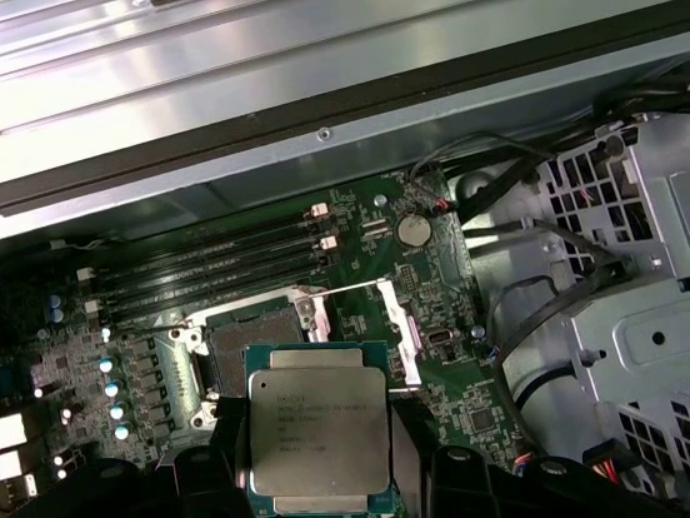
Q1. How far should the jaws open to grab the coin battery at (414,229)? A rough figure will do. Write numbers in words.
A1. Two centimetres.

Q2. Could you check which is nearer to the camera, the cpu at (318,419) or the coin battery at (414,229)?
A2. The cpu.

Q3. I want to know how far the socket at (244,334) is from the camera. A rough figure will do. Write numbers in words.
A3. Thirty-one centimetres.

